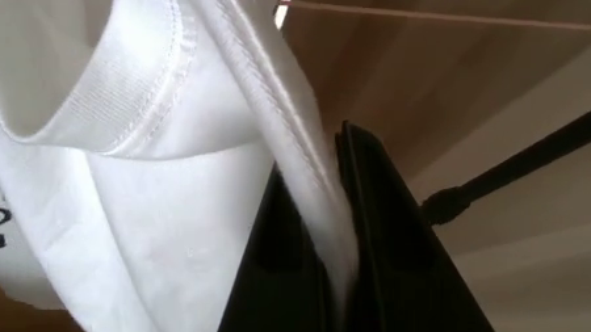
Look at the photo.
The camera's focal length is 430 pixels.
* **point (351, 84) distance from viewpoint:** 85 cm
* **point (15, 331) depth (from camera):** 92 cm
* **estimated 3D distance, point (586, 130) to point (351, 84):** 58 cm
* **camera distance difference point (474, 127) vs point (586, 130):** 41 cm
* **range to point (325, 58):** 85 cm
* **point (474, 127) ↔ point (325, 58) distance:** 32 cm
